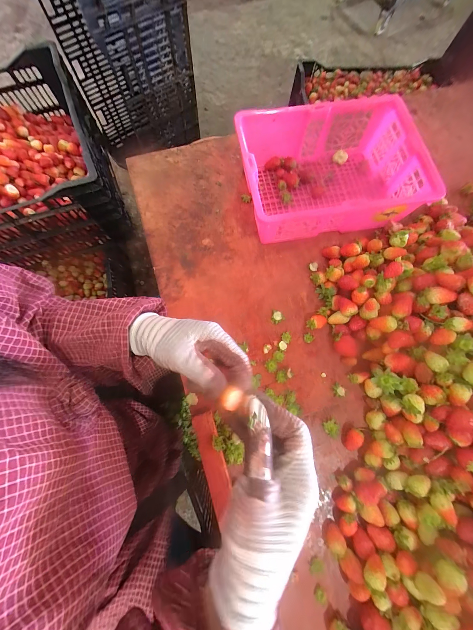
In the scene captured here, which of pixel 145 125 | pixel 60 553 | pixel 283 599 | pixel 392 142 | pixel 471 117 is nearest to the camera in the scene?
pixel 60 553

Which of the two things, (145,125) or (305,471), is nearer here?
(305,471)

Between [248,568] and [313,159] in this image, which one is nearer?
[248,568]

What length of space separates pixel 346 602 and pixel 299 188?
624 millimetres

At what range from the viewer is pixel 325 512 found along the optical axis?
32.0 centimetres

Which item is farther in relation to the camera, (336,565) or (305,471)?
(336,565)

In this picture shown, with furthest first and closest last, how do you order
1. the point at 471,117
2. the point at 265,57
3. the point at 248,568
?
the point at 265,57 > the point at 471,117 > the point at 248,568

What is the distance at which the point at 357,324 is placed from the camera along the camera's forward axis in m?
0.362

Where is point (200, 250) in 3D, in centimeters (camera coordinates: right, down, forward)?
(-6.3, -11.4, 41.4)

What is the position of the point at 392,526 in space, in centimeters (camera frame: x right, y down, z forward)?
(19.7, 26.7, 29.7)

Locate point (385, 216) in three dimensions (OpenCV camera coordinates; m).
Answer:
(0.248, -0.163, 0.390)

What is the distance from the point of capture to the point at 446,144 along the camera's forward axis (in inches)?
19.76

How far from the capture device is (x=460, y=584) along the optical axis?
24.6 centimetres

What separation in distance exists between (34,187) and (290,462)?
0.735m

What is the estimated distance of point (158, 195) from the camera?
1.448 ft

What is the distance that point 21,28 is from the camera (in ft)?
4.341

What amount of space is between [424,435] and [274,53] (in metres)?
1.745

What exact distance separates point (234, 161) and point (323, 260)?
0.864ft

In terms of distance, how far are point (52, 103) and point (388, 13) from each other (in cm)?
170.9

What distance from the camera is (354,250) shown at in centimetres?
37.6

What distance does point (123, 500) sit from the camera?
0.889 ft

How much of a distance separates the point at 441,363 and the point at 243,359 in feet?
0.868

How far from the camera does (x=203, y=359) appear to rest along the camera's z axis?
22.8 cm
